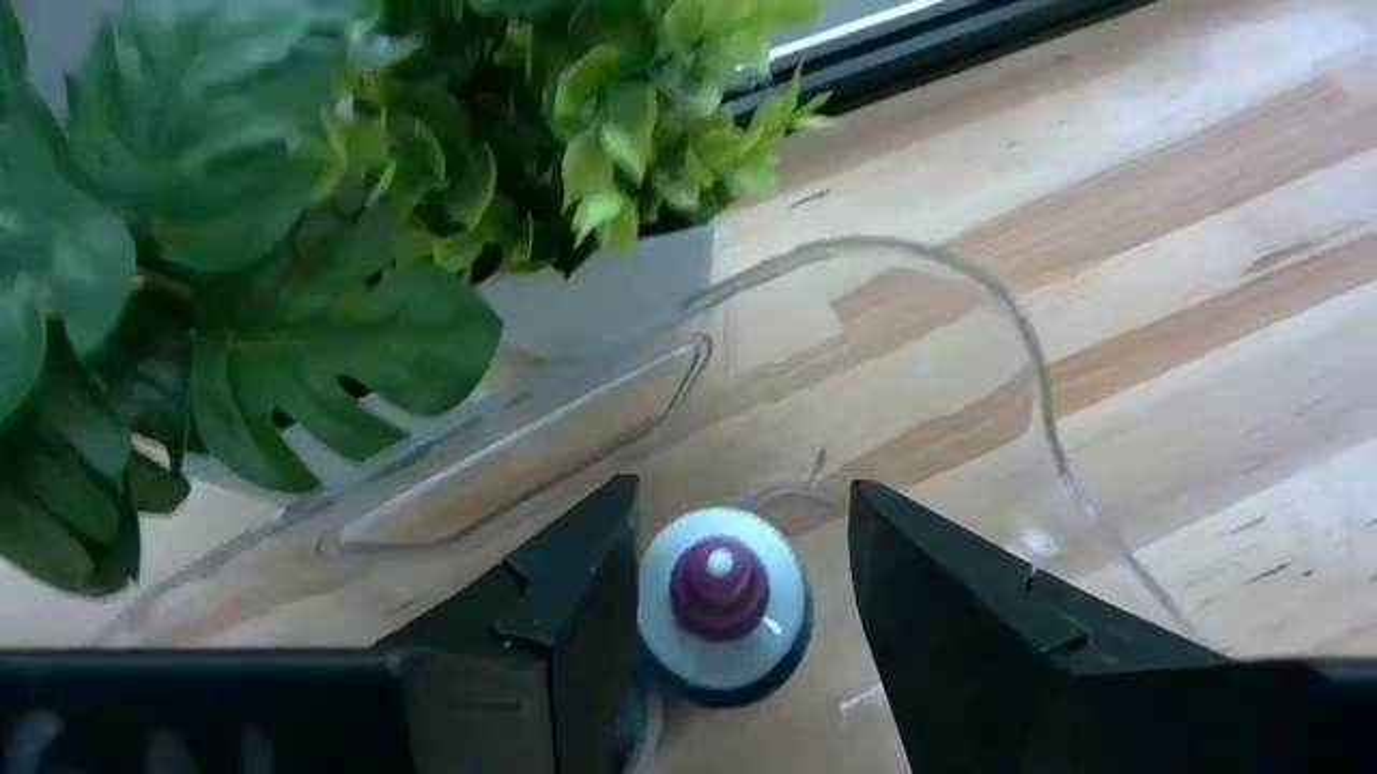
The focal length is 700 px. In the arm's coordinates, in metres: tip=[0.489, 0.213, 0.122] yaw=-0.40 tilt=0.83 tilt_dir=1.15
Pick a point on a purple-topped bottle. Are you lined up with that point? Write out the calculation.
Purple-topped bottle: at (721, 603)
Going straight down, the gripper lands at: (758, 516)
Gap right in the image ≈ -0.006 m
Gap up in the image ≈ -0.013 m
Image right, in the arm's axes = (cos(yaw), sin(yaw)) = (cos(-0.40), sin(-0.40)) = (0.921, -0.389)
Image up, in the arm's axes = (-sin(yaw), cos(yaw)) = (0.389, 0.921)
Move = gap right × image right + gap up × image up = -0.006 × (0.921, -0.389) + (-0.013) × (0.389, 0.921) = (-0.011, -0.010) m
Goal = tip + move = (0.489, 0.213) + (-0.011, -0.010) = (0.478, 0.203) m
Length of the move = √((-0.011)² + (-0.010)²) = 0.015 m
Lined up (within 0.02 m)? 0.015 < 0.02, so yes
